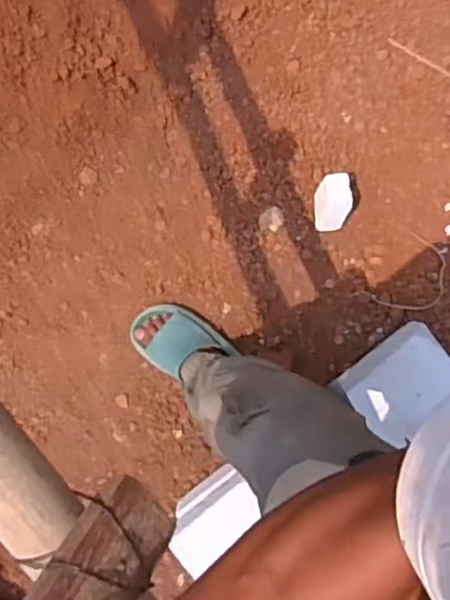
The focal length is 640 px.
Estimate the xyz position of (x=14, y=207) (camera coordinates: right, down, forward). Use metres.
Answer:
(-0.453, -0.199, 1.347)

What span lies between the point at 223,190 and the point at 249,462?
73.9 centimetres

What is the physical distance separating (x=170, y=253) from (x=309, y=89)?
0.464m

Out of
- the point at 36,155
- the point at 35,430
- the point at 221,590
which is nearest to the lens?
the point at 221,590

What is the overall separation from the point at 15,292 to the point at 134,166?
14.76 inches

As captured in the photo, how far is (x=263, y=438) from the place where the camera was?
0.718 meters

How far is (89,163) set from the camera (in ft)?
4.396

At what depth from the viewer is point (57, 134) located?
1313mm

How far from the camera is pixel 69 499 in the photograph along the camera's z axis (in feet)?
1.558

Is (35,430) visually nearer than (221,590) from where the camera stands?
No

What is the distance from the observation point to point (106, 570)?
17.51 inches

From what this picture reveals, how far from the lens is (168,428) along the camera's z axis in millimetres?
1375

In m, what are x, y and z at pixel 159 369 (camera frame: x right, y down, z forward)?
(-0.133, 0.132, 1.320)

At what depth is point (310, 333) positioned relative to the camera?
1.350 meters

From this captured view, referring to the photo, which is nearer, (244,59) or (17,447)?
(17,447)

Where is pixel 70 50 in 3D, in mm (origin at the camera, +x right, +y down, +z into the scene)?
(-322, -517, 1255)

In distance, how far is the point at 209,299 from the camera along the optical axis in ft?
4.445

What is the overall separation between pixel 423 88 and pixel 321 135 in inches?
9.34

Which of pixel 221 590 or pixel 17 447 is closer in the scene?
pixel 221 590

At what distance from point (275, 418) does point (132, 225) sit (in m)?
0.735

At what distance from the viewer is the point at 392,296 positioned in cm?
134.8

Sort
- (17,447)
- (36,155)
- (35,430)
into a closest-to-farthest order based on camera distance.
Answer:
(17,447)
(36,155)
(35,430)

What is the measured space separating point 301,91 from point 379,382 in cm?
61.5
